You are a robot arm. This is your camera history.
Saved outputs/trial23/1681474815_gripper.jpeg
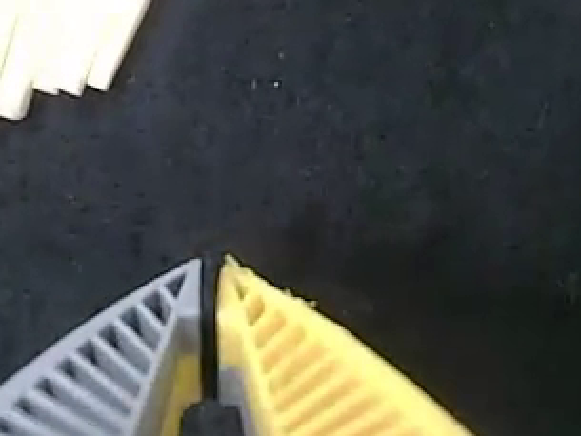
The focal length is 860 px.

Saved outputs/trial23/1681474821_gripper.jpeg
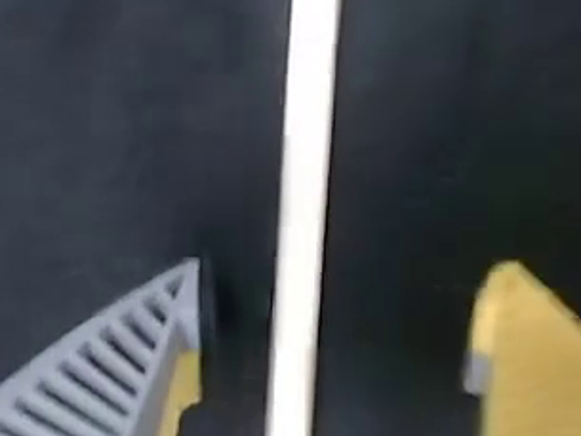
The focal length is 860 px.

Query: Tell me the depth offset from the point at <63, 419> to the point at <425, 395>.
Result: 0.9 inches
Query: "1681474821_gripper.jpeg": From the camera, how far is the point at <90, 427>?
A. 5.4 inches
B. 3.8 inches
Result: B
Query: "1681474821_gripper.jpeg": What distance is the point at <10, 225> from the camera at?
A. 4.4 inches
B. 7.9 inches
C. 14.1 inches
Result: A
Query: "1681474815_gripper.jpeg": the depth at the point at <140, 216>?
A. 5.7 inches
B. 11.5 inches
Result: A
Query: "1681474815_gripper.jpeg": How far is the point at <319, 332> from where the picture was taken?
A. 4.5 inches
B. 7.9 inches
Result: A
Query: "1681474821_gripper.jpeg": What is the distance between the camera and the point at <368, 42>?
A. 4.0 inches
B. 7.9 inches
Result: A
